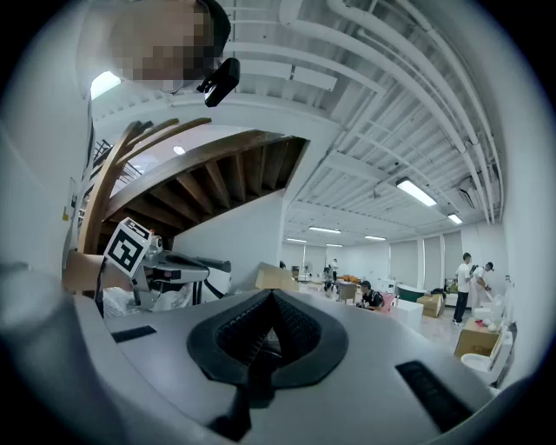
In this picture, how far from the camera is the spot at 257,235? Its depth is about 2.118 meters.
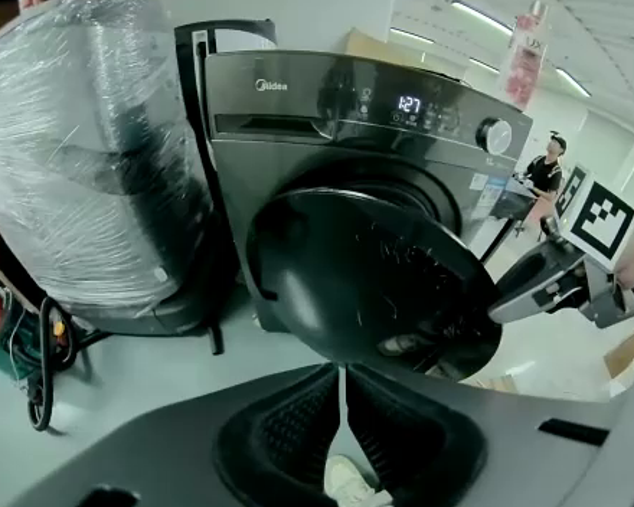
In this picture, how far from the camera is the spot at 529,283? Its depth is about 0.166 meters.
